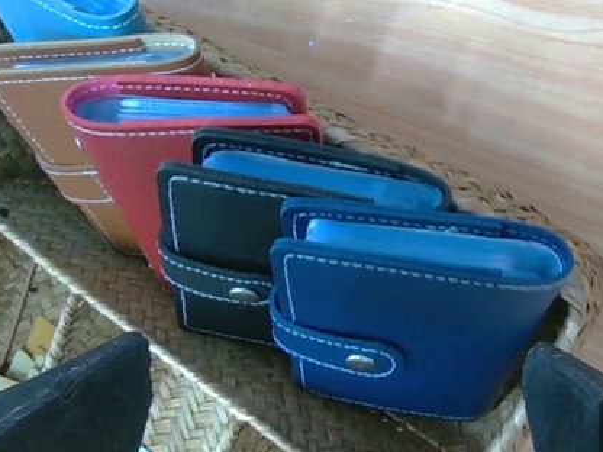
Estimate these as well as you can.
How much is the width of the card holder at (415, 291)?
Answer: 7.6cm.
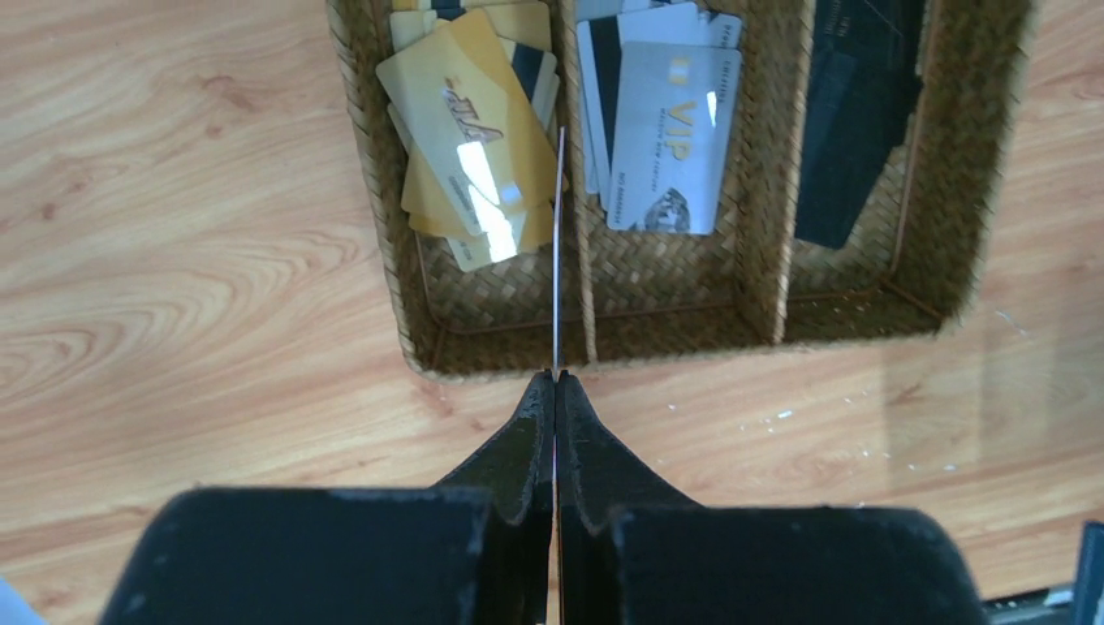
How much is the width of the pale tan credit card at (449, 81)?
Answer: 5.1cm.
